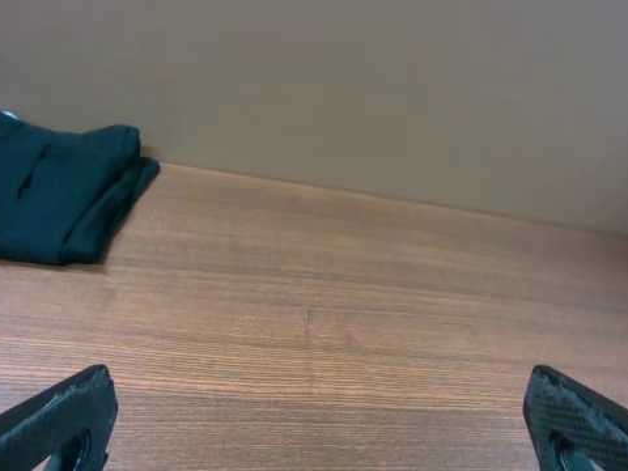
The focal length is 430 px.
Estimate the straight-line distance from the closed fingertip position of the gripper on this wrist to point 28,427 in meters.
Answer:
0.054

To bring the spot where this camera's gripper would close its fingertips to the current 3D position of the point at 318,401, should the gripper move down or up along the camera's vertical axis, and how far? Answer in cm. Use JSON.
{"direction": "down", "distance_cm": 8.4}

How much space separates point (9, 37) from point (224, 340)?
44.2 centimetres

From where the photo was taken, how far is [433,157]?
2.001 feet

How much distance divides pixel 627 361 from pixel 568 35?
39.0 centimetres

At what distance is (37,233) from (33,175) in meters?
0.096

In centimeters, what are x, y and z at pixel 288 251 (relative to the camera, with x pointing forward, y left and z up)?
(46.0, 2.7, -1.8)

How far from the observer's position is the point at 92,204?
0.407m

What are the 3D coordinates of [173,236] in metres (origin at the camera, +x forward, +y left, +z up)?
(0.441, 0.145, -0.001)

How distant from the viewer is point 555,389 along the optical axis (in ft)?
0.271

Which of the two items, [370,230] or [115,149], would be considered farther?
[370,230]

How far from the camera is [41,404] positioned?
0.074 meters

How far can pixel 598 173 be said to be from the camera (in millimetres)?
643

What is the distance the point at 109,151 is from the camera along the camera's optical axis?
48.3 cm

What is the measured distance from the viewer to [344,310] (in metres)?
0.396

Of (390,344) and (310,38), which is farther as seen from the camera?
(310,38)

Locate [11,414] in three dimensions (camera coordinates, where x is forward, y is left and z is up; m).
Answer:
(0.071, 0.050, -0.029)

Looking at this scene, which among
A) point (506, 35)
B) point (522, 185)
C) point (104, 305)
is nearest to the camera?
point (104, 305)

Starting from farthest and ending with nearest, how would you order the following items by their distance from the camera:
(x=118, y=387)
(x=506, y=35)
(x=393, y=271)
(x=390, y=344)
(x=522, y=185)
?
(x=522, y=185) > (x=506, y=35) > (x=393, y=271) > (x=390, y=344) > (x=118, y=387)

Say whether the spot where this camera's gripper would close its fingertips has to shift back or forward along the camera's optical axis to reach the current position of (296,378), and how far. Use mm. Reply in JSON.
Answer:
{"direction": "forward", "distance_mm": 220}

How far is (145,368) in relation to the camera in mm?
295

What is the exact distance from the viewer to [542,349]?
1.331 ft

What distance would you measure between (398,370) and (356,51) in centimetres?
37.8

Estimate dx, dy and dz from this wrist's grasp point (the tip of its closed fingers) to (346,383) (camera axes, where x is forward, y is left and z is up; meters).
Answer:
(0.224, -0.023, -0.078)

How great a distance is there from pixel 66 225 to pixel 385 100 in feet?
1.302

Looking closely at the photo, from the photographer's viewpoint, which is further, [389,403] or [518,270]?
[518,270]

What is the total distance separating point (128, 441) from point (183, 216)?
0.895ft
